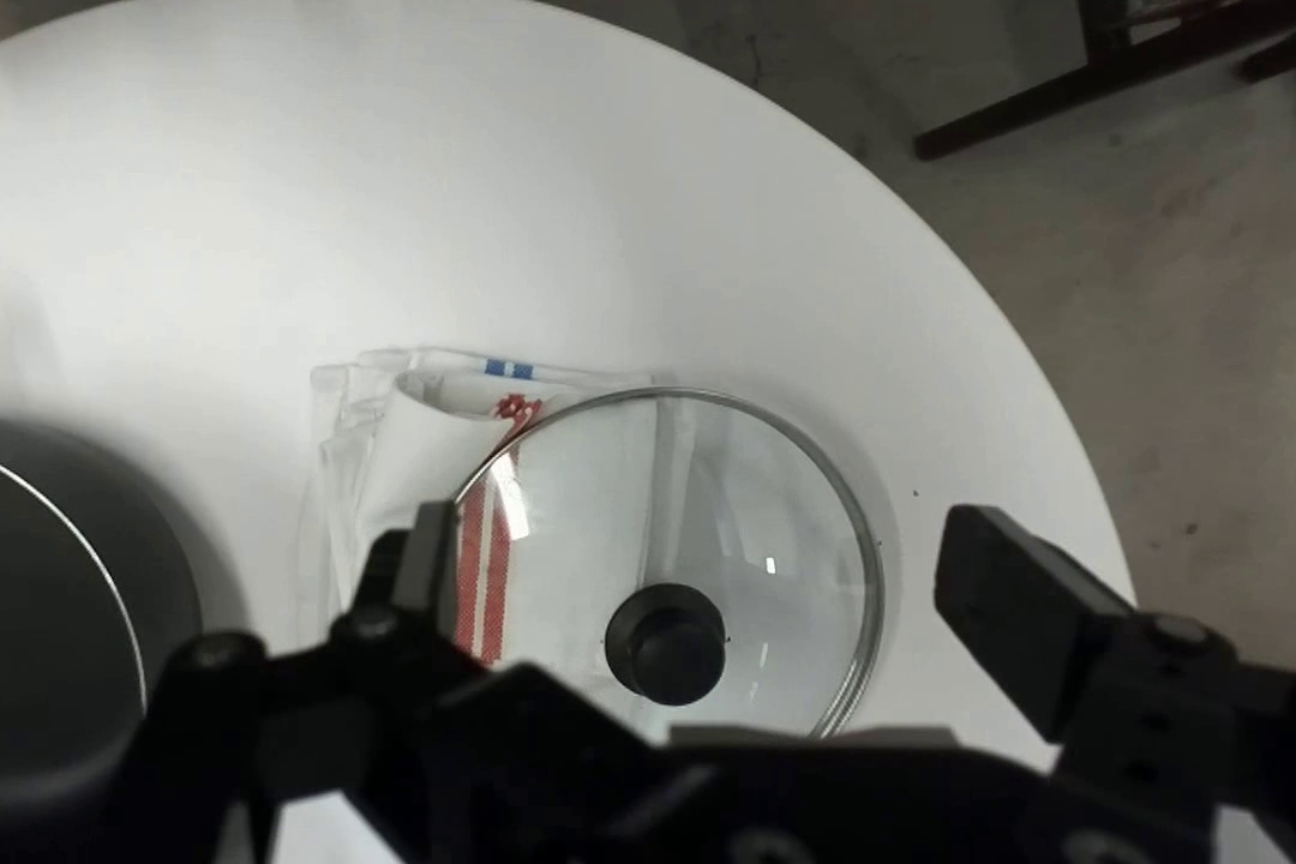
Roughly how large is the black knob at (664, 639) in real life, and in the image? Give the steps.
Real span: about 5.7 cm
Opposite edges: (664, 583), (664, 703)
Apparent span = 703 - 583 = 120 px
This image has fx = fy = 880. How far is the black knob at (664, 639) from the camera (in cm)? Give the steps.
Distance = focal length * real span / apparent span = 880 * 5.7 / 120 = 41.8 cm
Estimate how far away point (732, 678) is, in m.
0.48
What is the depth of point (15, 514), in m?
0.48
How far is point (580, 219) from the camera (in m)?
0.47
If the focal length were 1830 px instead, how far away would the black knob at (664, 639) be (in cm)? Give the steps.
Distance = focal length * real span / apparent span = 1830 * 5.7 / 120 = 86.9 cm
